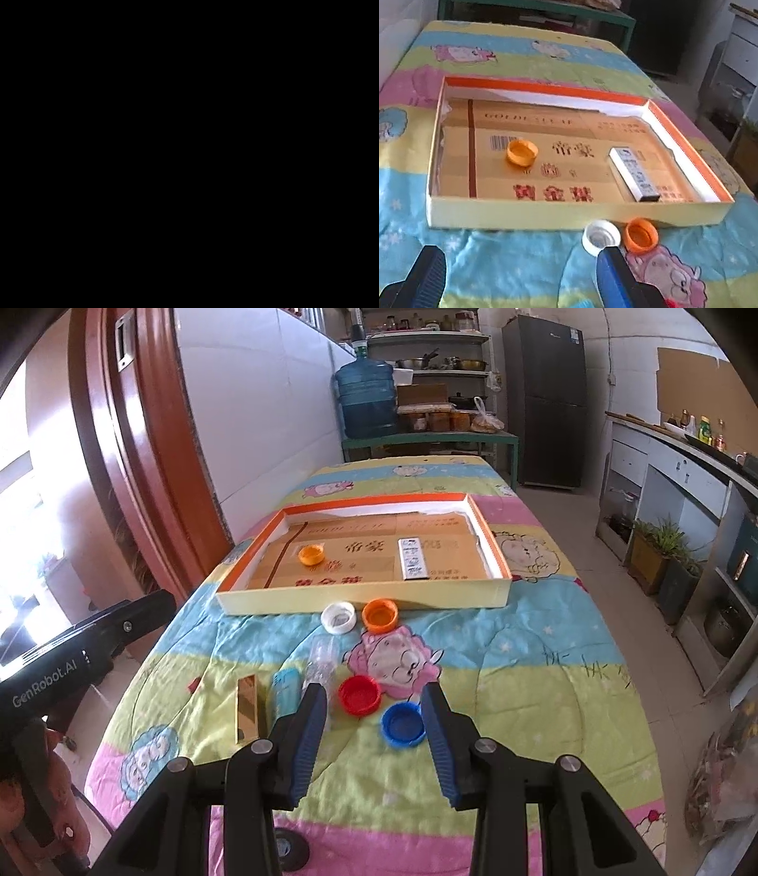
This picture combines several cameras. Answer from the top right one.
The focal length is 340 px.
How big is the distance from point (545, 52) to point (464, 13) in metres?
1.514

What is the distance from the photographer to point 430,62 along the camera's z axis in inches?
20.70

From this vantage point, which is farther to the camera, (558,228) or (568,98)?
(568,98)

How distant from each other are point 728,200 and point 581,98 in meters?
0.244

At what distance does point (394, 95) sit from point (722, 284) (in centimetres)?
44.5

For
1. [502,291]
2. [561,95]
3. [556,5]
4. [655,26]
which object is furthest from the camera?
[655,26]

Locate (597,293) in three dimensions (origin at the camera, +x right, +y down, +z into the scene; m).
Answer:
(0.024, 0.104, 0.239)

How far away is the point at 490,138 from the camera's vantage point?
0.358 meters

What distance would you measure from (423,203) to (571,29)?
1.969 meters

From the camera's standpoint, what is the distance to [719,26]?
2312 mm

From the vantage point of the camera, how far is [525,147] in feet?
1.148

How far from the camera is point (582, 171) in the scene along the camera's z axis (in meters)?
0.356

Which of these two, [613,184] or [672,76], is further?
[672,76]

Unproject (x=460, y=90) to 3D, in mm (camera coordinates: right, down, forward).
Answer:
(-140, -84, 422)

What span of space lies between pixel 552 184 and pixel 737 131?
1.508m

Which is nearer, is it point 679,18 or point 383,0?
point 383,0

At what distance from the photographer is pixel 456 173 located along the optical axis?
0.996 feet

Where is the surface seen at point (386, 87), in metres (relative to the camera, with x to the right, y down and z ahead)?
(-0.254, -0.096, 0.422)

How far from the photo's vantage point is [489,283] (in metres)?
0.223

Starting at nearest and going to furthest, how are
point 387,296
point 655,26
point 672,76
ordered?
1. point 387,296
2. point 655,26
3. point 672,76

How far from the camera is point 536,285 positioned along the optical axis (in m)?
0.233

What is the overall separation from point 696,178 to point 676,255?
0.133 meters

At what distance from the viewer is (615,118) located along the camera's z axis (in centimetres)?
49.0
